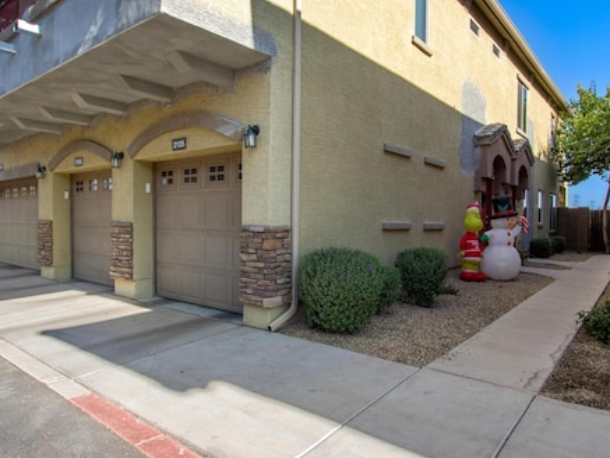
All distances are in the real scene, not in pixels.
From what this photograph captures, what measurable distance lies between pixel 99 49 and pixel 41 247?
24.2 feet

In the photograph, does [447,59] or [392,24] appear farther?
[447,59]

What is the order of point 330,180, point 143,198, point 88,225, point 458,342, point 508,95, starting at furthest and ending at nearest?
point 508,95 → point 88,225 → point 143,198 → point 330,180 → point 458,342

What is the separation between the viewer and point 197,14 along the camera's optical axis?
4875 millimetres

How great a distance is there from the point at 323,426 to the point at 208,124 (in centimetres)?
476

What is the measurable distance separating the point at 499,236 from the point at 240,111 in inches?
287

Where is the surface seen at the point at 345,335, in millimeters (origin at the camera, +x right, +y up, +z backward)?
(559, -1447, -5858)

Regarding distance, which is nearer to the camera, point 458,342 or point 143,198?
point 458,342

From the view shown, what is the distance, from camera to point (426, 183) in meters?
10.1

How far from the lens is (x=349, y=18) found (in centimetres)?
744

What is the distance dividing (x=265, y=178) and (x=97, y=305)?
14.0 ft

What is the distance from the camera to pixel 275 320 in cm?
624

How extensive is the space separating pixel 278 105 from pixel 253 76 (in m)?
0.57

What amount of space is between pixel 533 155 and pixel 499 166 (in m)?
5.27

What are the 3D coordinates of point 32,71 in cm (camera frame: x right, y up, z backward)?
(-421, 244, -675)

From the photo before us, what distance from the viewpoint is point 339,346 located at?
5.46 meters

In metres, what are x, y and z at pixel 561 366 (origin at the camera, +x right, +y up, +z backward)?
(2.83, -1.51, -4.67)

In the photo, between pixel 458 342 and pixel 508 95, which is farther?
pixel 508 95

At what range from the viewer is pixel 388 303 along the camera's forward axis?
6.76m

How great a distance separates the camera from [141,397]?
4049mm

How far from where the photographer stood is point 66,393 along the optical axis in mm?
4210

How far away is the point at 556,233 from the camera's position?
20280 mm

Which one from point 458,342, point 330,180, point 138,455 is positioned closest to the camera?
point 138,455
